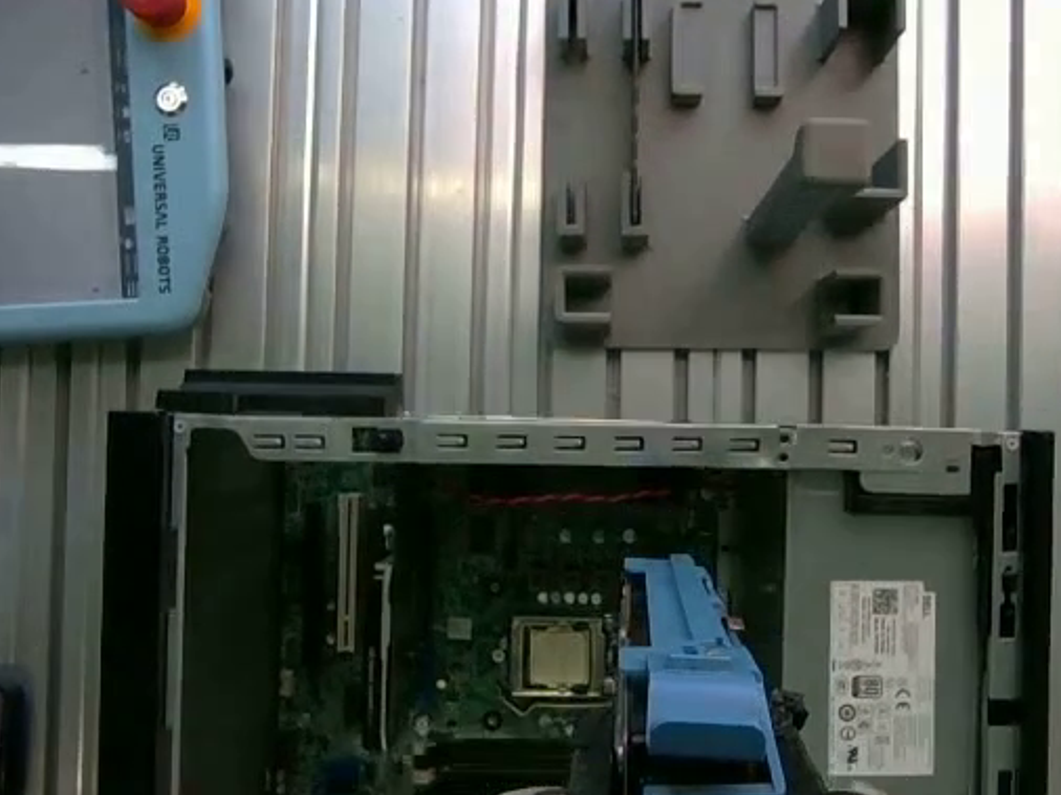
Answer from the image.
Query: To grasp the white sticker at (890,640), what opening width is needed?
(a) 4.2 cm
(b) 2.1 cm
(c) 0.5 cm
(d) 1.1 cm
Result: (a)
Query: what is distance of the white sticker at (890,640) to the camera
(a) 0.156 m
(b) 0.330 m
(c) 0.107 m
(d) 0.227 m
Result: (b)
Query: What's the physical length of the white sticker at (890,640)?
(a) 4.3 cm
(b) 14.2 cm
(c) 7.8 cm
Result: (c)
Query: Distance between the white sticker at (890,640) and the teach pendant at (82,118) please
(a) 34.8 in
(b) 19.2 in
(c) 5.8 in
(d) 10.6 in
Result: (b)
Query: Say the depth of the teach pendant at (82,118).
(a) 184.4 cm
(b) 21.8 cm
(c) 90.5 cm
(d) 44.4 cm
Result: (d)
